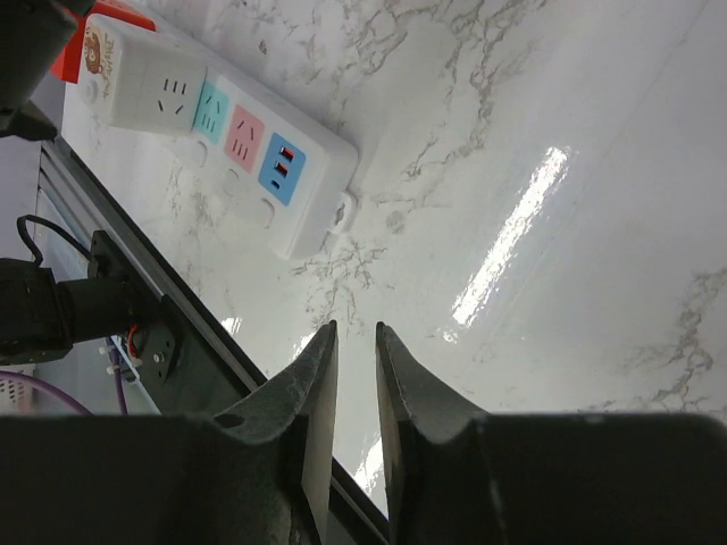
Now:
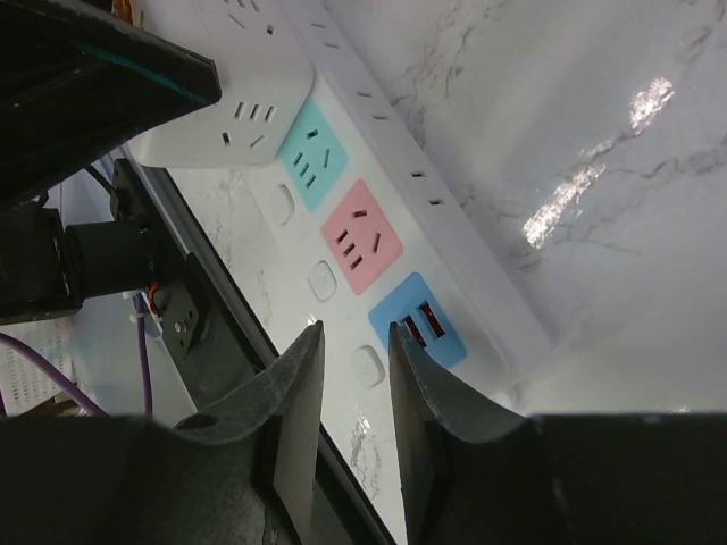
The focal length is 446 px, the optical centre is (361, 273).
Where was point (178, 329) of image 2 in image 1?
[157, 360]
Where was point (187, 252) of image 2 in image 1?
[162, 294]
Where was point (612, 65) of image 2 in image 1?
[416, 109]
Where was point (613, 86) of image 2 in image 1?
[419, 119]
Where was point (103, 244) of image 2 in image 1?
[89, 296]
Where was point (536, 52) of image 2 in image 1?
[380, 108]
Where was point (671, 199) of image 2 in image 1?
[456, 172]
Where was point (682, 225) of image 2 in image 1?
[463, 185]
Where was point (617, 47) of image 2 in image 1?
[417, 100]
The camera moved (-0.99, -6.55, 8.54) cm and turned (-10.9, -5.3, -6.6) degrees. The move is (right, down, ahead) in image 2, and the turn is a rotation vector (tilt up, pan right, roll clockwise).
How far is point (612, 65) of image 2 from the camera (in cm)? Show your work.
Same point in image 1: (416, 109)
Lens distortion: small
With the camera's turn undone = (416, 109) rotated by (10.9, 5.3, 6.6) degrees = (492, 11)
Parallax in x = 492 − 612 = -120 px
Pixels from centre = 492 − 361 = 131 px
Depth = (focal length × move right − pixels from centre × move ahead) / parallax = (446 × (-0.99) − 131 × 8.54) / (-120) = (-441.54 − 1118.74) / (-120) = -1560.28 / (-120) = 13.0 cm
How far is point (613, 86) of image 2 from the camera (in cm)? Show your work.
Same point in image 1: (419, 119)
Lens distortion: small
With the camera's turn undone = (419, 119) rotated by (10.9, 5.3, 6.6) degrees = (494, 23)
Parallax in x = 494 − 613 = -119 px
Pixels from centre = 494 − 361 = 133 px
Depth = (focal length × move right − pixels from centre × move ahead) / parallax = (446 × (-0.99) − 133 × 8.54) / (-119) = (-441.54 − 1135.82) / (-119) = -1577.36 / (-119) = 13.3 cm
